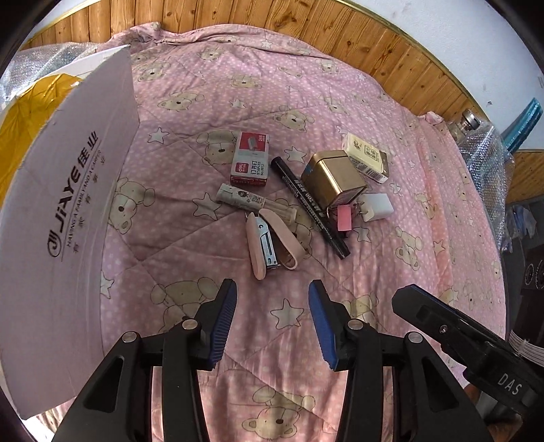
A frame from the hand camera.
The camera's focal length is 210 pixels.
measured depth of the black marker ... 20.7 cm
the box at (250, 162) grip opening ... 3.7 cm
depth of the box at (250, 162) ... 21.2 cm
